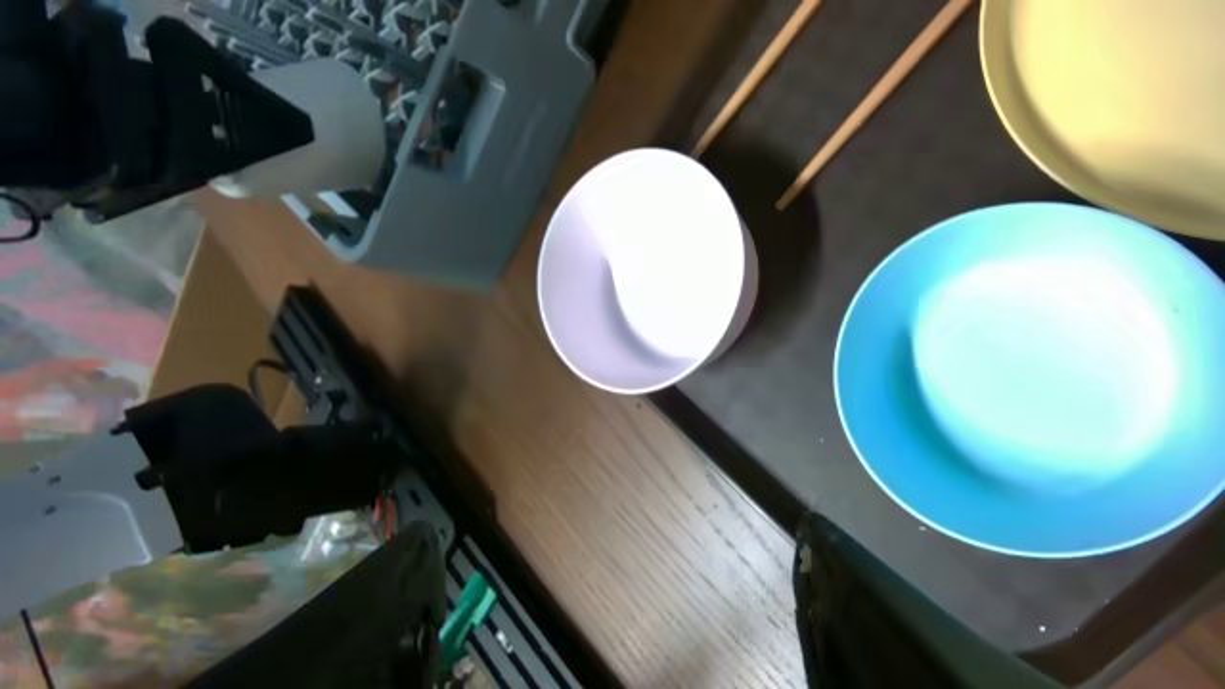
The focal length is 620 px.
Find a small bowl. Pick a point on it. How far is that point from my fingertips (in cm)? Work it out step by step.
Where the fingertips would meet: pixel (605, 569), depth ≈ 9.5 cm
Small bowl: pixel (647, 255), depth ≈ 34.8 cm
Forward = object depth − fingertip depth = 34.8 − 9.5 = 25.3 cm
Right of the fingertips ≈ 2.3 cm
Down from the fingertips ≈ -8.3 cm
Distance = √(forward² + right² + down²) = √(25.3² + 2.3² + (-8.3)²) = 26.7 cm
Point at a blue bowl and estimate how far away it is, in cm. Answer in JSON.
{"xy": [1030, 353], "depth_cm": 24.2}
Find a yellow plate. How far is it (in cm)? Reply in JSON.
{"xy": [1103, 67], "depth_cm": 23.4}
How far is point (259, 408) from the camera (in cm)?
38.3
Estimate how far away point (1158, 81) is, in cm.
22.4
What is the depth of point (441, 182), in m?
0.35
